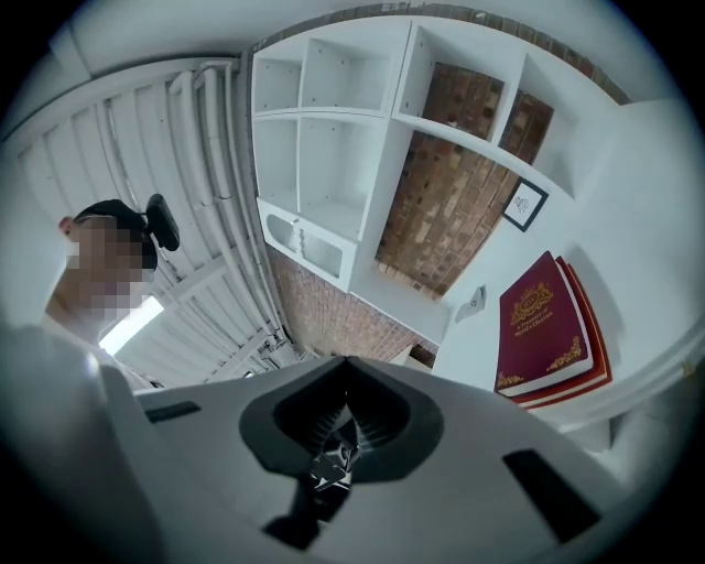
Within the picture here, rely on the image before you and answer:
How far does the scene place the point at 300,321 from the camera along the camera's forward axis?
247.9 cm

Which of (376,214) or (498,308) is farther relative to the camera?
(376,214)

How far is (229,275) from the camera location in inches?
73.86

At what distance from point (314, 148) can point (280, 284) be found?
185.0 cm

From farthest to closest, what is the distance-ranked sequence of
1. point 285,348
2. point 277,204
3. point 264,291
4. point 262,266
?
1. point 285,348
2. point 264,291
3. point 262,266
4. point 277,204

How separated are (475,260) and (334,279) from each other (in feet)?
2.098

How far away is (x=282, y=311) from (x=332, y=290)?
1.585 metres

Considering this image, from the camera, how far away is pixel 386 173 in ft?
1.571

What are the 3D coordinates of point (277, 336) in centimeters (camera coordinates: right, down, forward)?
(-134.8, 109.0, 289.2)

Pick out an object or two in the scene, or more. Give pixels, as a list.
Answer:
- cover [545, 325]

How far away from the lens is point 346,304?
1.496 metres

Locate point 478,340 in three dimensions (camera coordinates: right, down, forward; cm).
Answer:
(39.6, 19.2, 42.1)

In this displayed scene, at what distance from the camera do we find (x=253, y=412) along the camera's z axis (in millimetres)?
50

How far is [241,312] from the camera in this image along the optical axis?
2333mm

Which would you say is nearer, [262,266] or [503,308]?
[503,308]

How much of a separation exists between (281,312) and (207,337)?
3.966ft

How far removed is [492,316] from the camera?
41.0 centimetres

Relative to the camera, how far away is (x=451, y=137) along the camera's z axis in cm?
32.5
